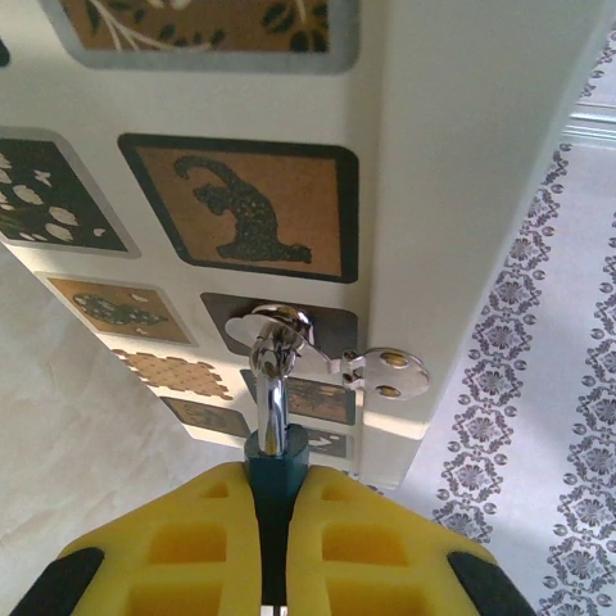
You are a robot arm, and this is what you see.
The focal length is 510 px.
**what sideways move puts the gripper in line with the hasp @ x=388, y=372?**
2.2 centimeters to the right.

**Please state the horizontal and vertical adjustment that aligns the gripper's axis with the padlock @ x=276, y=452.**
0.0 centimeters to the right, 1.6 centimeters up.

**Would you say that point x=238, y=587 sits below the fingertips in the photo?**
Yes.

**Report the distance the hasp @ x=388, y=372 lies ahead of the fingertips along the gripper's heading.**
1.4 centimeters.

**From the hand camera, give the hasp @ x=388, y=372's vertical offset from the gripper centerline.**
1.8 centimeters up.

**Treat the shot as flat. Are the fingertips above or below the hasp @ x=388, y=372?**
Below.

